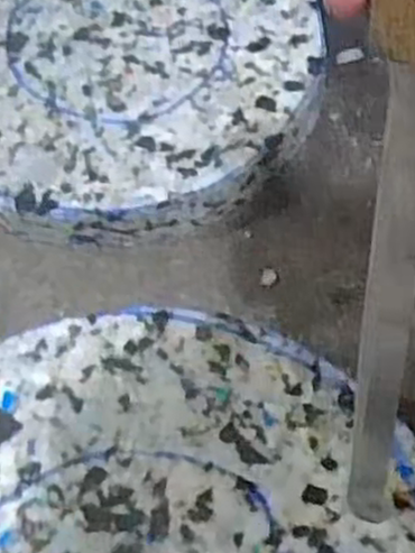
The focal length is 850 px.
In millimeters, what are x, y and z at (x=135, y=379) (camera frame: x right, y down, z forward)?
(-36, 52, 438)

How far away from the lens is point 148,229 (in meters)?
0.58

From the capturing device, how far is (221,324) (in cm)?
44.6

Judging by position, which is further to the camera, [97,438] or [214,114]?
[214,114]

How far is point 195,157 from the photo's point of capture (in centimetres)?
57.5

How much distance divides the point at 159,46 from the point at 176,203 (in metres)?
0.14

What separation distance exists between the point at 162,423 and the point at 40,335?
0.08 meters

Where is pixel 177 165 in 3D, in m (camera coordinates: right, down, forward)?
(-0.020, -0.075, 0.574)

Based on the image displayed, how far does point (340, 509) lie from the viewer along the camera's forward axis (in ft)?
1.29

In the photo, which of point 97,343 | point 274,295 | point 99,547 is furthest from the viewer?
point 274,295

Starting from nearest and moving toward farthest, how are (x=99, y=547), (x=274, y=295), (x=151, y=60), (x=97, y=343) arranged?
(x=99, y=547)
(x=97, y=343)
(x=274, y=295)
(x=151, y=60)

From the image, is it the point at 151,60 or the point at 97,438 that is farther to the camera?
the point at 151,60

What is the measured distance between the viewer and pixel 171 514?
0.40 metres

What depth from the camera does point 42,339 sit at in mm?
455

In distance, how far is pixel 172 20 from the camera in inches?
25.15

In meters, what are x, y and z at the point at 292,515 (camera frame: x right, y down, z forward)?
(0.039, 0.110, 0.395)

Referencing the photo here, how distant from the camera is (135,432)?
0.42 m

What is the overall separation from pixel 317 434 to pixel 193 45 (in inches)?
13.15

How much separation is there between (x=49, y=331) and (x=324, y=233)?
0.22 meters

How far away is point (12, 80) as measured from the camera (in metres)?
0.63

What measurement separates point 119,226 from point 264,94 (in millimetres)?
139

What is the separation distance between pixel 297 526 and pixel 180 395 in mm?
86
